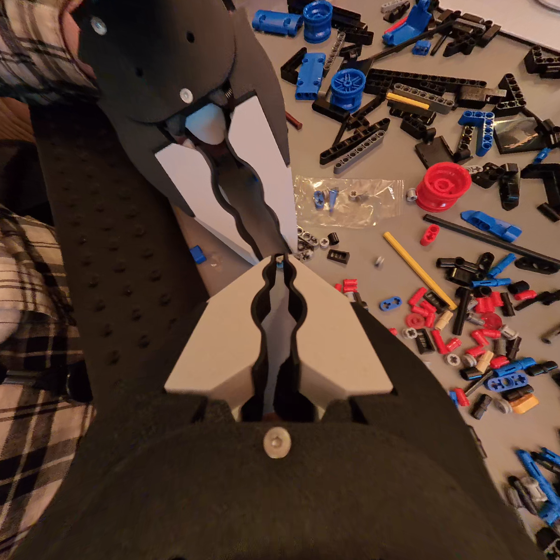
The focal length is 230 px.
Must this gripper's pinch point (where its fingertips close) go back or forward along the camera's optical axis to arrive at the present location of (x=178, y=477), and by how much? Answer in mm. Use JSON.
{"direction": "back", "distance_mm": 108}

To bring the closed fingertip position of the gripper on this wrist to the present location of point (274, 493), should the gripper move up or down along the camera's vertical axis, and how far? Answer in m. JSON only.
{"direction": "down", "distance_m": 0.053}

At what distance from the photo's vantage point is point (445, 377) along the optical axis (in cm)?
15.3

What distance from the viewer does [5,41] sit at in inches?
6.64

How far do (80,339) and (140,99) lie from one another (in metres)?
0.165

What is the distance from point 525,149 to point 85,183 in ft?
1.244

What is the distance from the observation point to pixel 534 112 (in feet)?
0.659

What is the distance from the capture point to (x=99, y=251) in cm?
19.3

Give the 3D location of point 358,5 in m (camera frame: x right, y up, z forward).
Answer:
(0.090, 0.315, 0.271)

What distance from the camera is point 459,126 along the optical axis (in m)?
0.207

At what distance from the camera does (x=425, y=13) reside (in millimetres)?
231

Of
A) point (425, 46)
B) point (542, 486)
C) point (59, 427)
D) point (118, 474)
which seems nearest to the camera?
point (118, 474)

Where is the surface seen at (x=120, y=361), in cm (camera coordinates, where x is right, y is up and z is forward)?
(-11.1, -5.7, 16.4)

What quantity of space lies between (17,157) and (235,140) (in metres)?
0.497

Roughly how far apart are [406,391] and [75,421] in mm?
224

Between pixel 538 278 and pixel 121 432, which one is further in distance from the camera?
pixel 538 278

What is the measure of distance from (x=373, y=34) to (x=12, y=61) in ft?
1.053

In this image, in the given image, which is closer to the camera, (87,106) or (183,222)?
(183,222)

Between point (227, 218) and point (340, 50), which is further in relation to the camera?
point (340, 50)

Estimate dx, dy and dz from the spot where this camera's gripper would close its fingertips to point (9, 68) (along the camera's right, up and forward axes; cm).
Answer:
(-21.5, 15.3, 3.4)

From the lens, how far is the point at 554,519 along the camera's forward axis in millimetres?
123

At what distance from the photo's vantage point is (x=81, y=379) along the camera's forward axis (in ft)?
0.577

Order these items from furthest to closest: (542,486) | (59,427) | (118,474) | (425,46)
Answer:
(425,46)
(59,427)
(542,486)
(118,474)

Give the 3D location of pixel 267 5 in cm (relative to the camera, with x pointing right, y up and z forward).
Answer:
(-1.5, 34.1, 29.2)

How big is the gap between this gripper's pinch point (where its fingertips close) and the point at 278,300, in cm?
4.4

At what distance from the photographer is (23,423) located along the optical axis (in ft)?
0.477

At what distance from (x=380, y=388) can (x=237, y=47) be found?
0.165m
